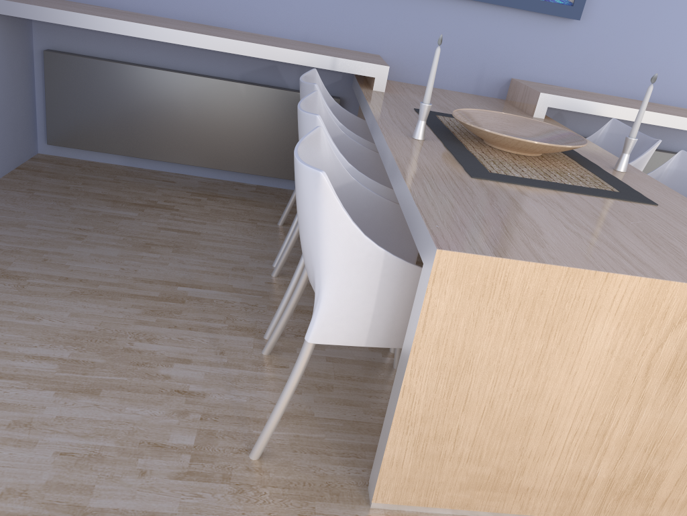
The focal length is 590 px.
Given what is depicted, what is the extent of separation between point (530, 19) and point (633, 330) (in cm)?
244

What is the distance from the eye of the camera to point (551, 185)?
1791 millimetres

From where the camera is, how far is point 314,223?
1371 millimetres

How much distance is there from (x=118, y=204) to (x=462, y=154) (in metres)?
1.79

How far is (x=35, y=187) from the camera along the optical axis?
2.94m

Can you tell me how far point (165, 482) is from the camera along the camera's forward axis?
1.45 m

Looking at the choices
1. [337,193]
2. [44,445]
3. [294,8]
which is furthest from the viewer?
[294,8]

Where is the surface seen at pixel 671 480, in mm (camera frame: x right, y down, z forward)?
(829, 560, 1502)

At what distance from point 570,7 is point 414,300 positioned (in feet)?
8.33

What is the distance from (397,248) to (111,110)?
214 cm

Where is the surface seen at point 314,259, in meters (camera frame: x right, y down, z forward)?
(-0.07, 0.00, 1.41)

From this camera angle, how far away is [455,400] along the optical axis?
53.4 inches

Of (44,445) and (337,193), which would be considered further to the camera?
(337,193)

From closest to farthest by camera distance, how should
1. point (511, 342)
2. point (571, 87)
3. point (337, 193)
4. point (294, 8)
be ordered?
point (511, 342), point (337, 193), point (294, 8), point (571, 87)

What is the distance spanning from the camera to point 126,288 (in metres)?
2.23

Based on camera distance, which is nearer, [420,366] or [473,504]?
[420,366]

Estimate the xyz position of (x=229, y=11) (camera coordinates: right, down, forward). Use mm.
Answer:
(-598, -1297, 3129)

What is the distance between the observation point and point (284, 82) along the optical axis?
330 centimetres

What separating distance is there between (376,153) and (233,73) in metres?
1.35

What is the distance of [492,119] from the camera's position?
2360 millimetres

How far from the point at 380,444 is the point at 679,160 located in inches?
69.9

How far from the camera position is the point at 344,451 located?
5.42ft

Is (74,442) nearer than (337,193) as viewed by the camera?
Yes
